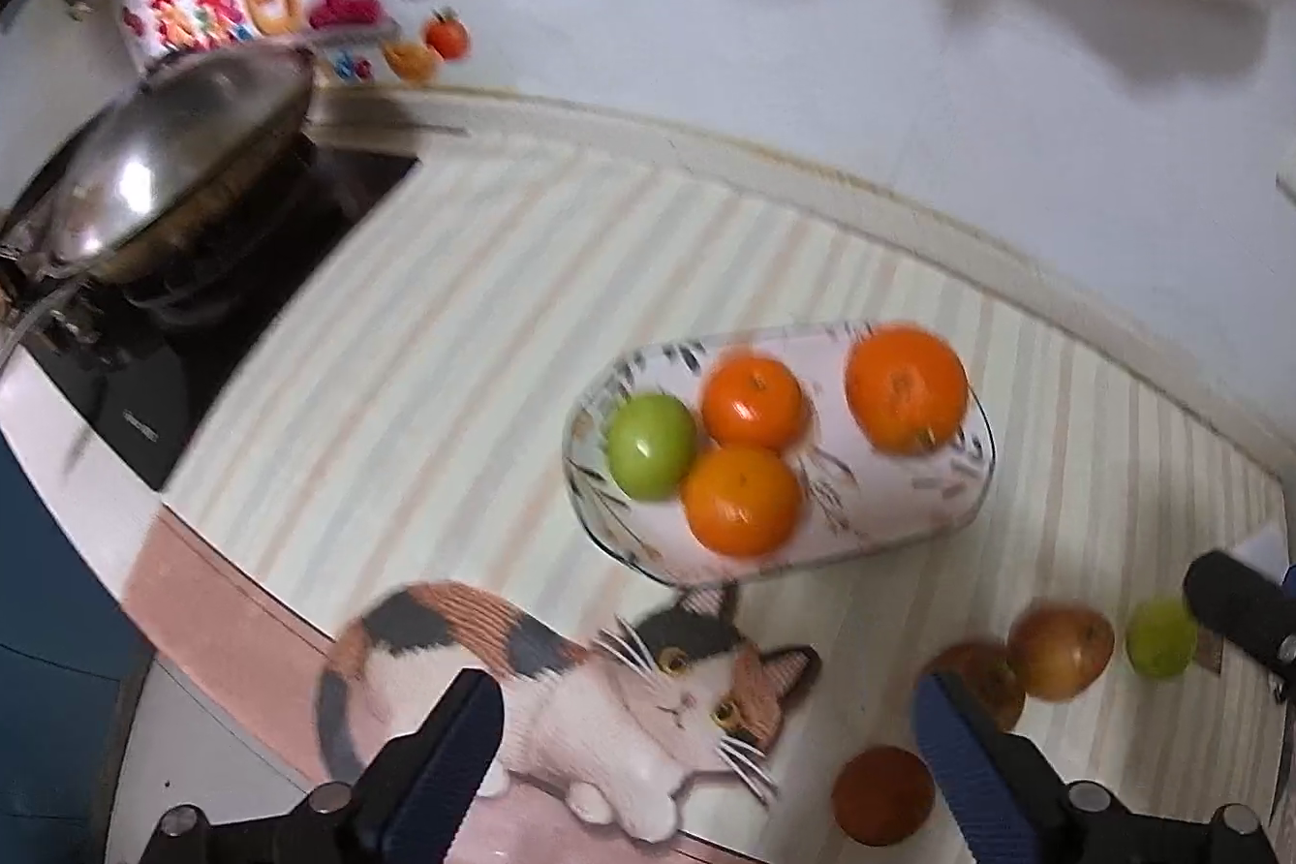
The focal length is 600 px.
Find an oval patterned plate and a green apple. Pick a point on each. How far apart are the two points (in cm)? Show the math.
Oval patterned plate: at (893, 513), depth ≈ 36.2 cm
Green apple: at (652, 445), depth ≈ 31.4 cm
Gap in the image plane ≈ 15.1 cm
Depth gap = 36.2 - 31.4 = 4.8 cm
Distance = sqrt(gap in the image plane^2 + depth gap^2) = sqrt(15.1^2 + 4.8^2) = 15.8 cm
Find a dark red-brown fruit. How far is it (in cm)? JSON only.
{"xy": [882, 794], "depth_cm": 26.5}
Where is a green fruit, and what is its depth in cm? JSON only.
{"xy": [1163, 636], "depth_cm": 31.3}
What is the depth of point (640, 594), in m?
0.341
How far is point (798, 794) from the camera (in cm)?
30.5
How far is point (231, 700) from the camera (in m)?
0.286
